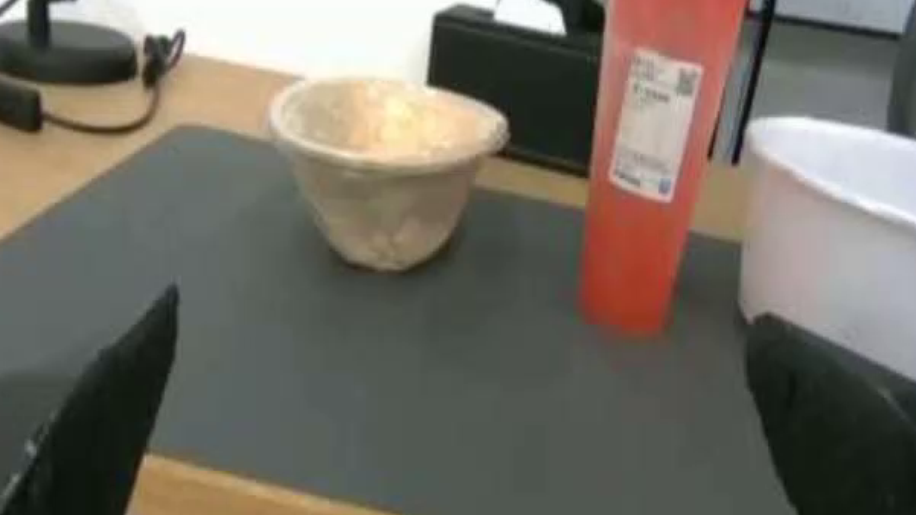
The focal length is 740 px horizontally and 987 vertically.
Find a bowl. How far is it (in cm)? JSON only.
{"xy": [380, 174], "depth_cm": 40.7}
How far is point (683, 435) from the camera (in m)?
0.370
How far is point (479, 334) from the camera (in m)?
0.427
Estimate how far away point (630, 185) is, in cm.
42.2
